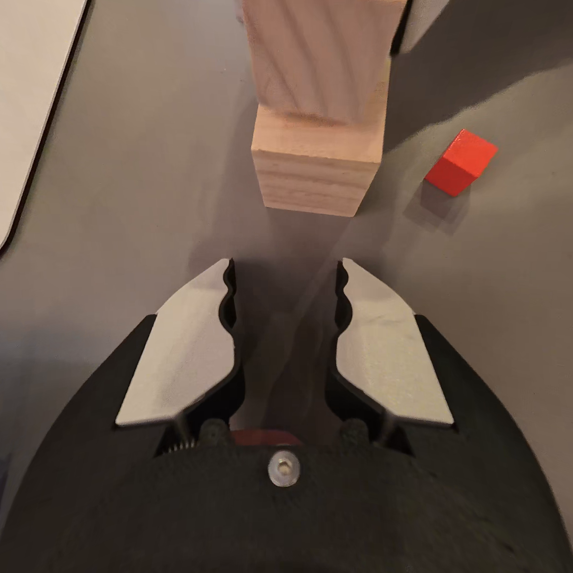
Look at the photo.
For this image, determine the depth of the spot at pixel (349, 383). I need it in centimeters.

About 7 cm from the camera.

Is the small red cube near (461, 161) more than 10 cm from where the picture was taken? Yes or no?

yes

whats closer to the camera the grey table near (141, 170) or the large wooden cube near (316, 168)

That would be the large wooden cube.

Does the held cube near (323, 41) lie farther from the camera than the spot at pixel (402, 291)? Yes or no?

no

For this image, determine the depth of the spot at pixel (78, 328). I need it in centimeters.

The spot at pixel (78, 328) sits about 14 cm away.

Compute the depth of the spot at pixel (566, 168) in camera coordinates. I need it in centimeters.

The depth is 15 cm.

